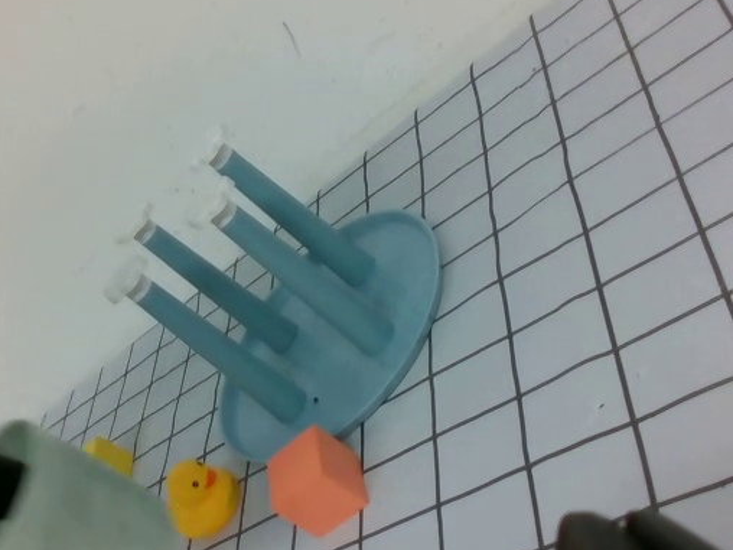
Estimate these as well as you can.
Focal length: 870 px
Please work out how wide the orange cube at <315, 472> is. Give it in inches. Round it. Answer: Approximately 2 inches
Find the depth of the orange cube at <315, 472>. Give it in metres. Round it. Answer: Approximately 0.41 metres
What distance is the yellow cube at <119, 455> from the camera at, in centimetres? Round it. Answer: Approximately 63 centimetres
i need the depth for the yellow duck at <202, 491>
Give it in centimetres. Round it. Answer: Approximately 49 centimetres
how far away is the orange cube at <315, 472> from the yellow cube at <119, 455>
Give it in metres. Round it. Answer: Approximately 0.26 metres
